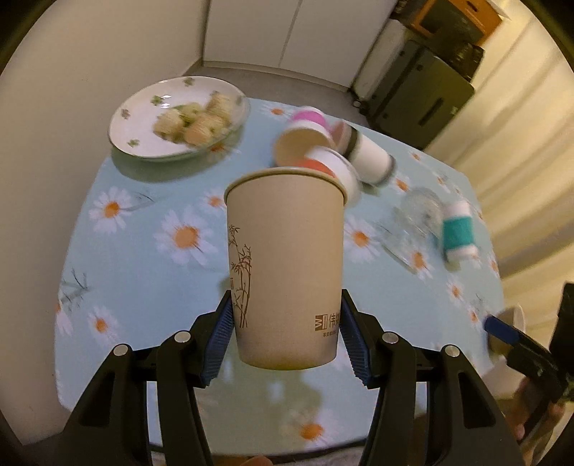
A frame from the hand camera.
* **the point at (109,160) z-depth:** 8.4 inches
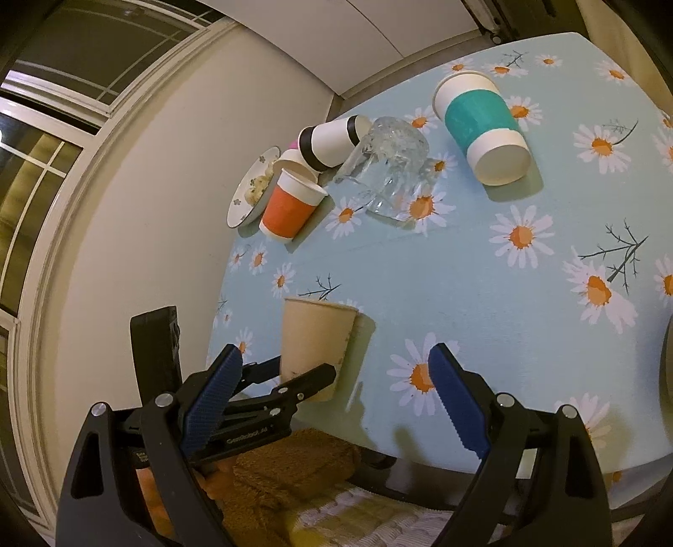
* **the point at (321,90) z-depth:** 50.9 inches
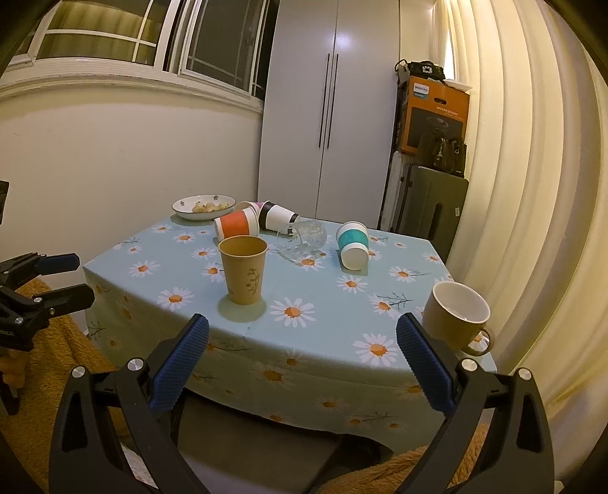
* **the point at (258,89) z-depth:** 58.3 inches
